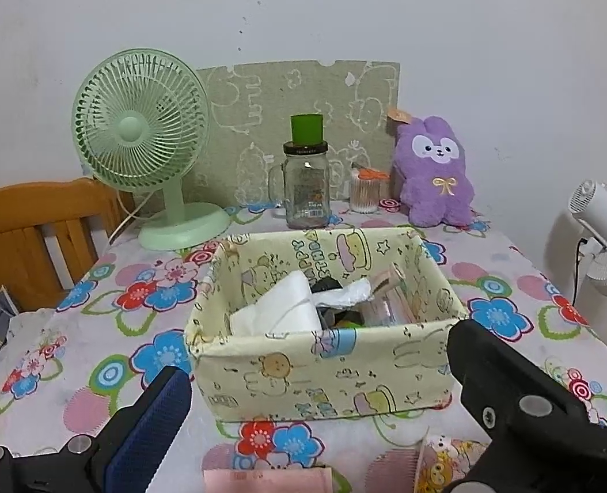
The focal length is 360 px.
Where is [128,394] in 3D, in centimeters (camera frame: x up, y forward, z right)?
(-14.0, 29.3, -17.3)

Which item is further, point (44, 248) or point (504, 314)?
point (44, 248)

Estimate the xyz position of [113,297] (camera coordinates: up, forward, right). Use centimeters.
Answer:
(-6.7, 44.4, -26.8)

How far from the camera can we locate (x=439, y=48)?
585 mm

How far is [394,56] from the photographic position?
598 millimetres

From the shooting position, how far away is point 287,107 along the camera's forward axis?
0.65 metres

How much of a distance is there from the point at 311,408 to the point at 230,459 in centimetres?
7.7

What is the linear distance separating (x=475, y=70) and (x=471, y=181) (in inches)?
9.69

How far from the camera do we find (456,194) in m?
0.57

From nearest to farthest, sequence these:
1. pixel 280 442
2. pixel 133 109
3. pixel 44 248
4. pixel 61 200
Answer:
1. pixel 280 442
2. pixel 133 109
3. pixel 61 200
4. pixel 44 248

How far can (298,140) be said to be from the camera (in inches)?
21.58

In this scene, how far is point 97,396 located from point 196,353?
0.18 m

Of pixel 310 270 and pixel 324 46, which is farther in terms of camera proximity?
pixel 324 46

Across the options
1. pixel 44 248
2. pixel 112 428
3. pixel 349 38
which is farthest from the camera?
pixel 44 248

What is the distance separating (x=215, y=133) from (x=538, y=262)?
2.800 feet

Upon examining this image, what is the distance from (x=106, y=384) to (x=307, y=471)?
22.5cm

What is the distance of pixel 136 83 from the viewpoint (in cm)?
40.6

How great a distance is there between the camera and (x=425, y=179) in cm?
57.8

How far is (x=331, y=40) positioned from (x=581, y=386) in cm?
66.3

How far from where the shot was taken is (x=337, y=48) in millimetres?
593

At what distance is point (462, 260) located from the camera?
48.0cm

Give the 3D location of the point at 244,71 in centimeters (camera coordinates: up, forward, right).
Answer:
(33.3, 61.3, -11.8)
